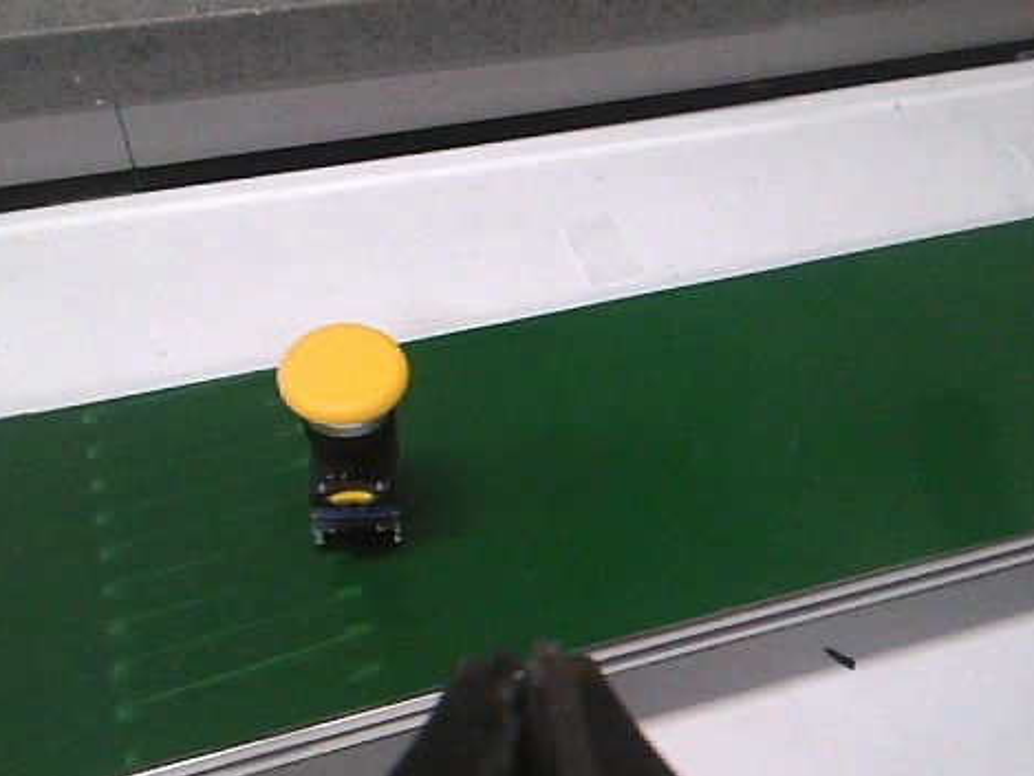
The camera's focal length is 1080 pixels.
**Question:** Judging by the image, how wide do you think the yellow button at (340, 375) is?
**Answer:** From the image, the width of the yellow button at (340, 375) is estimated at 3.7cm.

